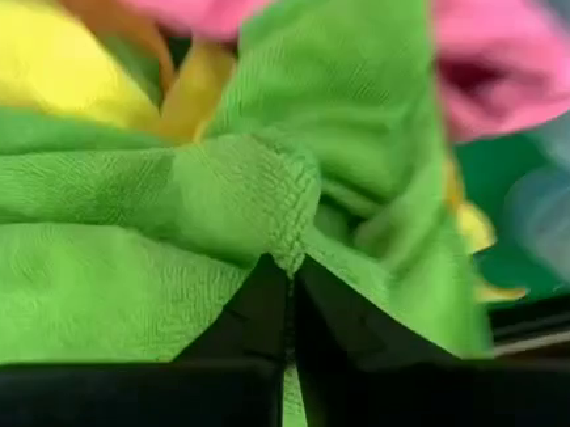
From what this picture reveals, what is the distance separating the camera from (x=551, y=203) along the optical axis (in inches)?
10.66

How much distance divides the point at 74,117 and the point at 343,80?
10.8 centimetres

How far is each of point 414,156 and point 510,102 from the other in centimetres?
6.0

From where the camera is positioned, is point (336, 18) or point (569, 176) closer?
point (336, 18)

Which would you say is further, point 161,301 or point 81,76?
point 81,76

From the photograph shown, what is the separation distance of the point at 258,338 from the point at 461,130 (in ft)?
0.554

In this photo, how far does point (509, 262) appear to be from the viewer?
313 millimetres

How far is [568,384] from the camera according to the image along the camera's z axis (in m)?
0.036

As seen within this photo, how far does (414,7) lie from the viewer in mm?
149

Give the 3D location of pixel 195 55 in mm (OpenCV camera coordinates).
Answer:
(-39, -69, 181)

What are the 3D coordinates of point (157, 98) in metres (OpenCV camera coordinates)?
(-0.057, -0.051, 0.184)

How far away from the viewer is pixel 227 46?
182mm

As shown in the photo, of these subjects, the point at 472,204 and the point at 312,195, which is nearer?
the point at 312,195

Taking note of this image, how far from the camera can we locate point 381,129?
0.155 meters

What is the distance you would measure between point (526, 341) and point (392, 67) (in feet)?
0.917

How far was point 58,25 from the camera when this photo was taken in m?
0.160

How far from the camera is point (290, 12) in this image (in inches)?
6.20
